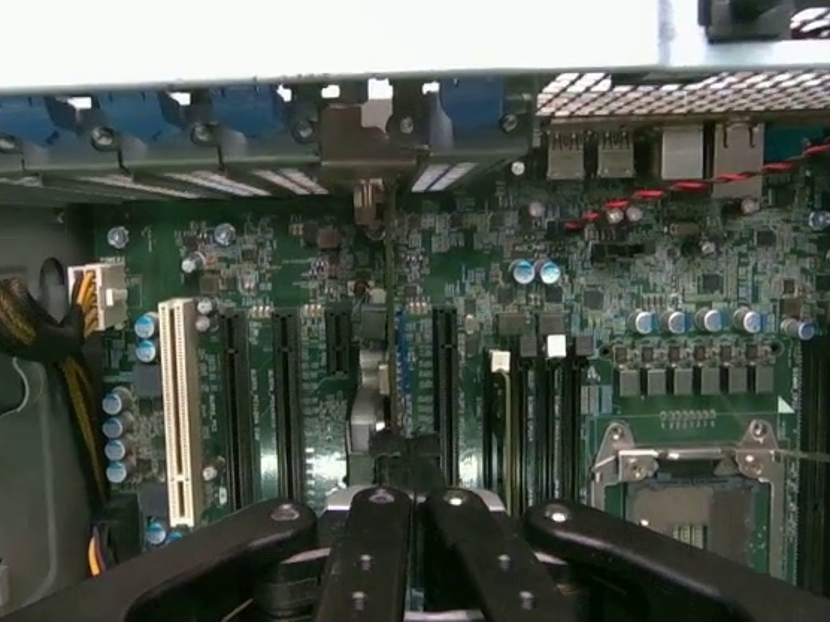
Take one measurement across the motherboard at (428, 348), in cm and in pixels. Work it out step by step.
Physical size ~ 27.4 cm
Opposite edges: (106, 332), (802, 368)
Size in pixels = sqrt((802 - 106)**2 + (368 - 332)**2) = 697 px
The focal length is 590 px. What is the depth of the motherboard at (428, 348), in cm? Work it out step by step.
Distance from the camera = focal length * physical size / size in pixels = 590 * 27.4 / 697 = 23.2 cm
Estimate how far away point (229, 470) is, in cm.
23.1
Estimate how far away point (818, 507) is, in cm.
23.0
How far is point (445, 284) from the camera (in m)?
0.228
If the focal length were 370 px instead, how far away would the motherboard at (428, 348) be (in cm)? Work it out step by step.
Distance from the camera = focal length * physical size / size in pixels = 370 * 27.4 / 697 = 14.5 cm
